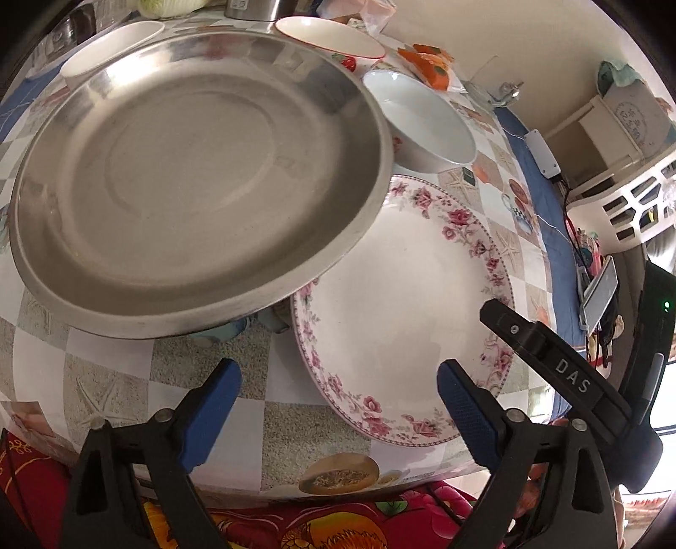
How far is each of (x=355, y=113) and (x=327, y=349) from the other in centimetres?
14.9

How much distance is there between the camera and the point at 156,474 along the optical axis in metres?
0.04

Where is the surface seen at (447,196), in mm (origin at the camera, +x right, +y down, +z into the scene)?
(86, -73, 179)

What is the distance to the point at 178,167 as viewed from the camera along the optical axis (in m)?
0.11

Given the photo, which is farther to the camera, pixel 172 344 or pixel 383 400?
pixel 383 400

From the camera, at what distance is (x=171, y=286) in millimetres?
102

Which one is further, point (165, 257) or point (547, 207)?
point (547, 207)

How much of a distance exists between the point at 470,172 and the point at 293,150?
8.77 inches

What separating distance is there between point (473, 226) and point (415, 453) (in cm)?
18.0

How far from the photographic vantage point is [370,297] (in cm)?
16.2

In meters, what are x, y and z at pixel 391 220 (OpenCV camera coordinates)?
(0.039, -0.050, 0.179)

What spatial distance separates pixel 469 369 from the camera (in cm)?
17.3

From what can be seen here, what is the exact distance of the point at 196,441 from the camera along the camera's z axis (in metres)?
0.06

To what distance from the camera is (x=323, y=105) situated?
15.0 centimetres

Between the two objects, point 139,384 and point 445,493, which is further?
point 445,493

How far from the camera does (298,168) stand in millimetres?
140

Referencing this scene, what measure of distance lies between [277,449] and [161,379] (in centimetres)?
7.5

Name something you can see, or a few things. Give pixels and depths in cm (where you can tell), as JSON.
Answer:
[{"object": "floral-rimmed white plate", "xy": [402, 308], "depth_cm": 17.0}, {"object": "red-rimmed bowl", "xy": [330, 36]}, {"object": "white bowl", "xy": [418, 118], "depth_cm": 20.1}, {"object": "large steel basin", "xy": [198, 168], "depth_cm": 11.9}, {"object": "white oval dish", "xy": [110, 44]}]
